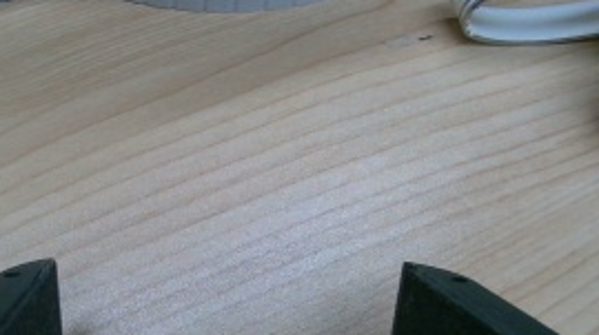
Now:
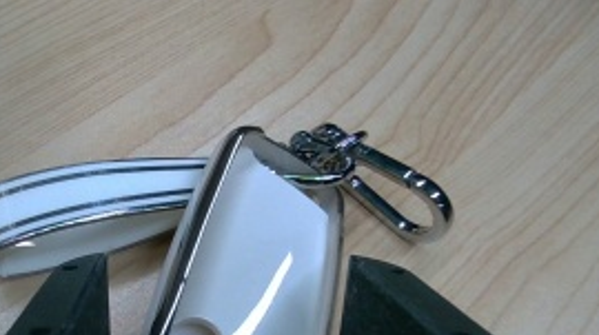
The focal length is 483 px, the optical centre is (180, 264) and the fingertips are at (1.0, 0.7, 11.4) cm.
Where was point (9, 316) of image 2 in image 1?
[468, 66]
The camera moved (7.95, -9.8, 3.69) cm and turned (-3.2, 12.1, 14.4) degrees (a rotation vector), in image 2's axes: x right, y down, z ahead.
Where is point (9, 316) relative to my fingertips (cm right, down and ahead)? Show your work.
Same point in image 1: (468, 66)
Lens distortion: small
Without the rotation = (468, 66) rotated by (3.2, -12.1, -14.4) degrees = (294, 2)
Disparity in y = 2 - 316 = -314 px
Pixels from centre = 2 - 264 = -262 px
Depth = (focal length · move down - pixels from centre · move ahead) / disparity = (483 · (-9.8) - (-262) · 3.69) / (-314) = (-4733.4 - (-966.78)) / (-314) = -3766.62 / (-314) = 12.0 cm
Right of the camera = (x - centre x) · depth / focal length = (9 - 180) · 12.0 / 483 = -4.2 cm
Down from the camera = (y - centre y) · depth / focal length = (316 - 264) · 12.0 / 483 = 1.3 cm
Offset = (right, down, depth) - fingertips = (-4.2, 1.3, 12.0) - (1.0, 0.7, 11.4) = (-5.2, 0.6, 0.6) cm
Between the fingers? no
